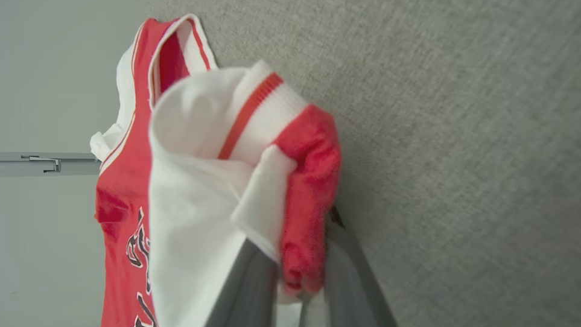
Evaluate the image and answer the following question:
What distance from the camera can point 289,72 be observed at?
0.367ft

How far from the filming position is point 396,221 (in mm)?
90

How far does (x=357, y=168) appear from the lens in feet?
0.317

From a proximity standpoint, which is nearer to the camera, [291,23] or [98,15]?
[291,23]

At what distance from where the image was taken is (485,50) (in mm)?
70

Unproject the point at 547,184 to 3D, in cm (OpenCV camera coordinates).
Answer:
(5.7, 0.5, 6.5)

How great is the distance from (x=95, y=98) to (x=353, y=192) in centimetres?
72.6

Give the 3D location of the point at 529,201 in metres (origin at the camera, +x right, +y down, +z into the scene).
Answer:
(0.055, 0.009, 0.068)

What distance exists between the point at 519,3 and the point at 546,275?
62mm

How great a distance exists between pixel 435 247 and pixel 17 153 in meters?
0.850

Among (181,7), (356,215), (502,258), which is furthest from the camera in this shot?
(181,7)

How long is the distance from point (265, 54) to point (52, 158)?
0.787 meters

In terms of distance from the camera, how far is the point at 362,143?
9.5 cm

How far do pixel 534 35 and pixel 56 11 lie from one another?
0.692m

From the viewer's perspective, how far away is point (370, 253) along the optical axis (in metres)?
0.097

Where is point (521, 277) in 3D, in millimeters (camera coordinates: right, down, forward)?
(56, 28, 71)

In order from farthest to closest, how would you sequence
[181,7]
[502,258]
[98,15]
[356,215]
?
1. [98,15]
2. [181,7]
3. [356,215]
4. [502,258]

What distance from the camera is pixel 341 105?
0.098 metres

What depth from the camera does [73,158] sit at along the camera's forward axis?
2.328ft

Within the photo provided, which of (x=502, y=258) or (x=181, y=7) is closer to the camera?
(x=502, y=258)

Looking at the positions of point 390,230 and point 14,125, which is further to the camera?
point 14,125

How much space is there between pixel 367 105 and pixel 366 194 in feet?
0.092

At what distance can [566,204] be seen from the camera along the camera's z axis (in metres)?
0.063
